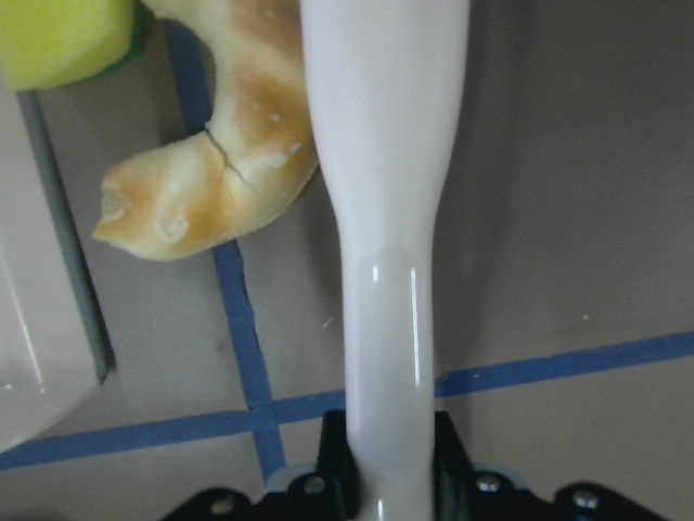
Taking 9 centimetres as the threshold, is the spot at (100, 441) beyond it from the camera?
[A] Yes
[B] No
[A] Yes
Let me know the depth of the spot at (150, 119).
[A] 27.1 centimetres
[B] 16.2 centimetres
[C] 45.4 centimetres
[B] 16.2 centimetres
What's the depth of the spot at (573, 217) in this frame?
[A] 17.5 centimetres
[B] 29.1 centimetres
[A] 17.5 centimetres
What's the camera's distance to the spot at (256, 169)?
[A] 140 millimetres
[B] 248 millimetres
[A] 140 millimetres
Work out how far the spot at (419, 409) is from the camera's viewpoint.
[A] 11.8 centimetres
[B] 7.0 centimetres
[A] 11.8 centimetres
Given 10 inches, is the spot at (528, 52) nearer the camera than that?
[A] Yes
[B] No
[A] Yes
